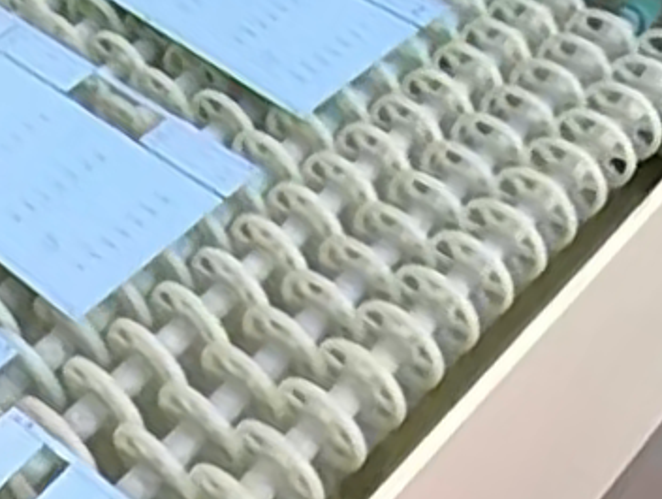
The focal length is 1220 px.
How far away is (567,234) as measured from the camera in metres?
0.539

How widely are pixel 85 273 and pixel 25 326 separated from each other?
0.036m

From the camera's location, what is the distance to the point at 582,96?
0.578 meters

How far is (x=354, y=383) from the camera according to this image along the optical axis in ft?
1.575

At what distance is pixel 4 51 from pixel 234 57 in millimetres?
114

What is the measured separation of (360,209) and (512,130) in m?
0.084

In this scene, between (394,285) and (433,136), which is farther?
(433,136)

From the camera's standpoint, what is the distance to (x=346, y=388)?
47.1 cm

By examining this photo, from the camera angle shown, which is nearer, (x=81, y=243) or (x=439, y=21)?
(x=81, y=243)

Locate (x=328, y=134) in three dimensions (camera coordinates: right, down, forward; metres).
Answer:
(-0.001, -0.053, 0.556)

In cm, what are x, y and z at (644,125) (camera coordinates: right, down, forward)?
(14.5, -5.8, 57.1)

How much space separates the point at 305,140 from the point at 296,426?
0.151 meters

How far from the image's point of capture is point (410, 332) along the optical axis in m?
0.487

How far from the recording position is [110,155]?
0.538 metres

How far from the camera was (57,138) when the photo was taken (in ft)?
1.785

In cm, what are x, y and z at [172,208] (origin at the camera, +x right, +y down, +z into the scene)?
(-6.7, -1.8, 51.4)

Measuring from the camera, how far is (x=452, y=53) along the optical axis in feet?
1.948

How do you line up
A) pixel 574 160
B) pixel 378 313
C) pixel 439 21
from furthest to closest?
pixel 439 21
pixel 574 160
pixel 378 313

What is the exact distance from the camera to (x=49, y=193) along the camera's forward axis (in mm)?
522

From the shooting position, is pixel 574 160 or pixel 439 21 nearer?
pixel 574 160

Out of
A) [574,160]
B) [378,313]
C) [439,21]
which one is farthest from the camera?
[439,21]

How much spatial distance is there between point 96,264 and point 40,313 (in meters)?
0.032

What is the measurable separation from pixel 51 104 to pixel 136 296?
118mm
